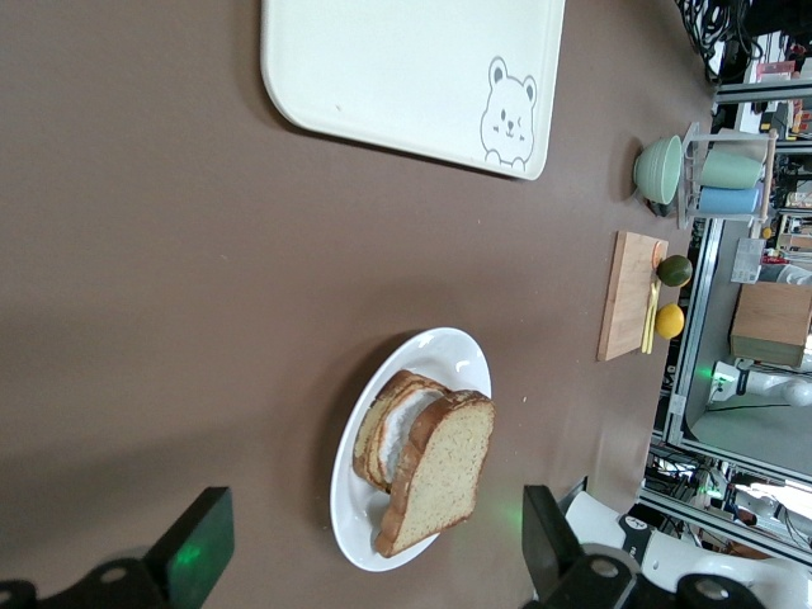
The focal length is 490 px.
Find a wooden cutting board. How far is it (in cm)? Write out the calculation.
Position in the image: (632, 273)
Edge pixels: (623, 353), (643, 236)
Span in the image = √((643 - 623)² + (353 - 236)²) = 119 px
Actual span ≈ 23.6 cm
Distance = focal length × actual span / span in the image = 490 × 23.6 / 119 = 97.2 cm
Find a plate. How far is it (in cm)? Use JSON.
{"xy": [440, 354], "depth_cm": 45.6}
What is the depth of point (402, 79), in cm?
38.1
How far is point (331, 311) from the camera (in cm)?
37.0
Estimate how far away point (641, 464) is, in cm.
142.1
